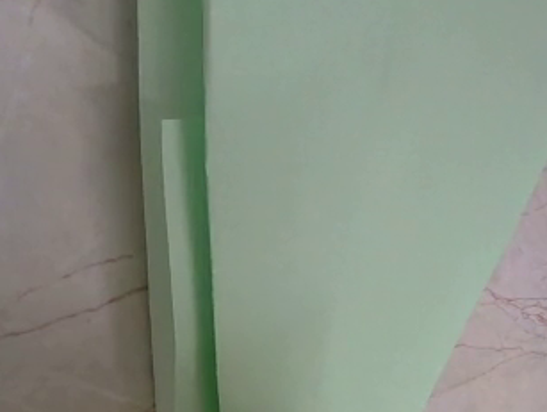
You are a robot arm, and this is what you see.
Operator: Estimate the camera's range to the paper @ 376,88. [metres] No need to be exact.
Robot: Its depth is about 0.10 metres.
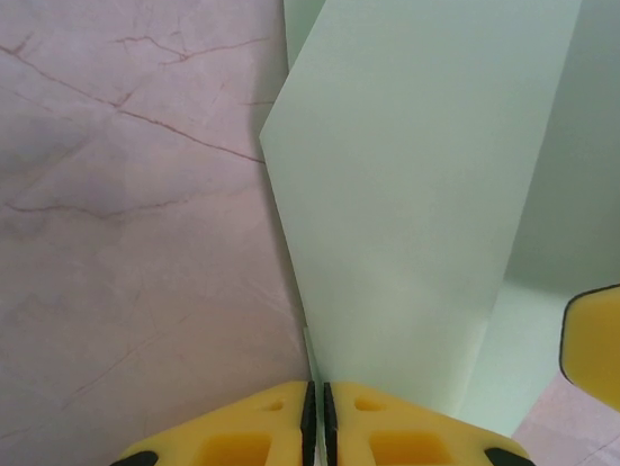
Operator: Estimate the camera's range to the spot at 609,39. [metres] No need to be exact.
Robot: Its depth is about 0.14 metres.
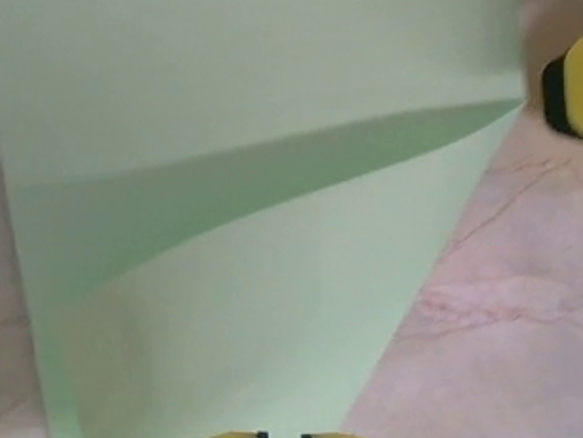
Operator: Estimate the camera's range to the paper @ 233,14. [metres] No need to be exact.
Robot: Its depth is about 0.13 metres.
